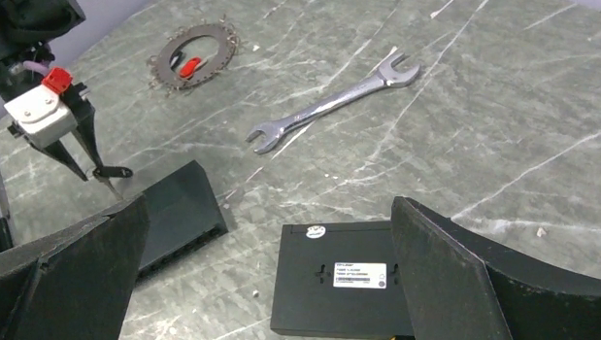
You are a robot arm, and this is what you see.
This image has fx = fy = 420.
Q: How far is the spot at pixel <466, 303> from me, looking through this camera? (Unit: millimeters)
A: 91
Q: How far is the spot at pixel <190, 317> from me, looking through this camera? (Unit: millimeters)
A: 432
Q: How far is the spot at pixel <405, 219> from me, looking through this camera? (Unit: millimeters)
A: 134
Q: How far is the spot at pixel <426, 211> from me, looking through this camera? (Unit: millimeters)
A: 125
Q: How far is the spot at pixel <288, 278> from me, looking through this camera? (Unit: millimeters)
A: 393
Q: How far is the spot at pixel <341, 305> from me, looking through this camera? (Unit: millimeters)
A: 366
